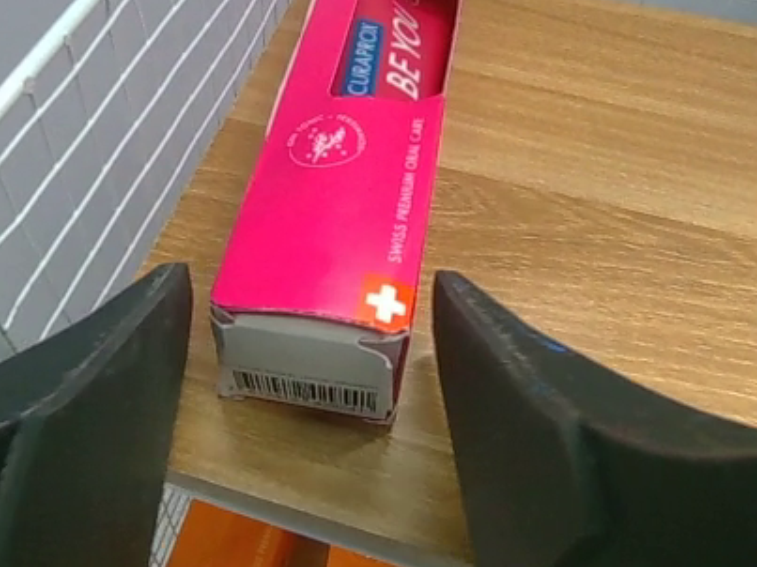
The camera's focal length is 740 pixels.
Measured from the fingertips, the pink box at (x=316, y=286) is 0.026 m away.
